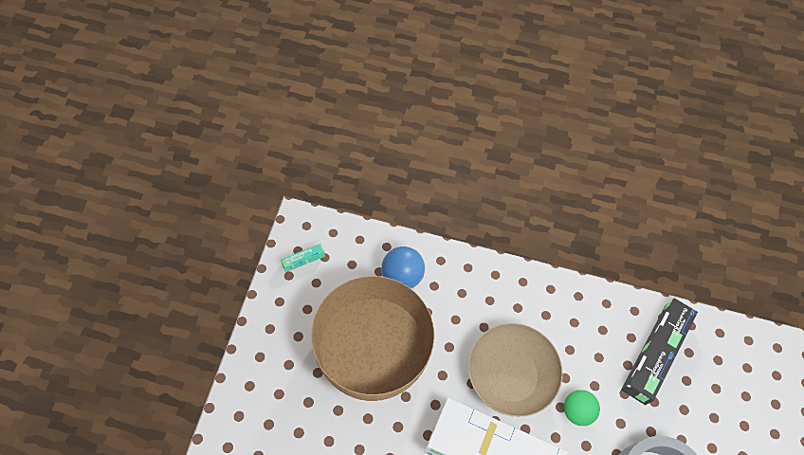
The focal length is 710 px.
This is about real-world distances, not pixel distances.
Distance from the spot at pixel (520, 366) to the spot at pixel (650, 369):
6.2 inches
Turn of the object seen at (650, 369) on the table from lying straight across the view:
56 deg
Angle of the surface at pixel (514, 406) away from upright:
48 deg
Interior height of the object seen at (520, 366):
1.2 inches
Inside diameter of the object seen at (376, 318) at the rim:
5.6 inches
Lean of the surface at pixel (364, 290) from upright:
8 deg
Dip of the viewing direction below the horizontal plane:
65 deg
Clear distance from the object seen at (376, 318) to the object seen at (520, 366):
1.9 inches
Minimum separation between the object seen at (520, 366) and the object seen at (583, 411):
0.6 inches
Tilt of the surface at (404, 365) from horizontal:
0 deg
